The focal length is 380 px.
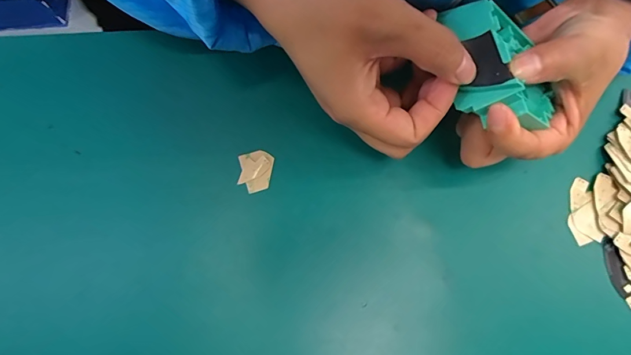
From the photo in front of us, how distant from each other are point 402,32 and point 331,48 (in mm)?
34

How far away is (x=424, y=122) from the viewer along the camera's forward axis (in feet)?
0.694

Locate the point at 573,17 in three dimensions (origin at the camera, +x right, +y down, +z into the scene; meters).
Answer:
(0.164, -0.102, 0.241)

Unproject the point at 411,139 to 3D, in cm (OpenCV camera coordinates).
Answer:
(5.4, -2.2, 21.3)

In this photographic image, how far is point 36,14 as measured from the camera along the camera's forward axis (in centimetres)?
103.9

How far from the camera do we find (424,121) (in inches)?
8.33

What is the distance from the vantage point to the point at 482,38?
7.98 inches

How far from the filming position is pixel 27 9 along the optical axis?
102.0 centimetres

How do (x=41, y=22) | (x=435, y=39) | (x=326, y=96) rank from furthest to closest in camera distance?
(x=41, y=22)
(x=326, y=96)
(x=435, y=39)

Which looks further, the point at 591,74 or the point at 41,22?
the point at 41,22

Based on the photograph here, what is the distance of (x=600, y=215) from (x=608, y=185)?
22 mm

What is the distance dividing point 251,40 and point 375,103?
102mm

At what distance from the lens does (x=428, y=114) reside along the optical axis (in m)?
0.211

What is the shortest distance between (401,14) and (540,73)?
0.260 feet

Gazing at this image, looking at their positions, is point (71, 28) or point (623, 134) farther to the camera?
point (71, 28)

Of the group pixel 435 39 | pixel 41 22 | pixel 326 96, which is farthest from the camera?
pixel 41 22

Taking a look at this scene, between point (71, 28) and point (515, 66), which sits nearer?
point (515, 66)

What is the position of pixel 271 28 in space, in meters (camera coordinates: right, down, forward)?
(-0.023, -0.079, 0.199)

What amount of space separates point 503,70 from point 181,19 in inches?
8.36

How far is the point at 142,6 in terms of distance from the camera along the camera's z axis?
26.0 cm

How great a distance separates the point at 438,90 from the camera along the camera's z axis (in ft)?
0.684

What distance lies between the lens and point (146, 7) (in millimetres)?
261

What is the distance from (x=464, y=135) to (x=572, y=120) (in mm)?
62
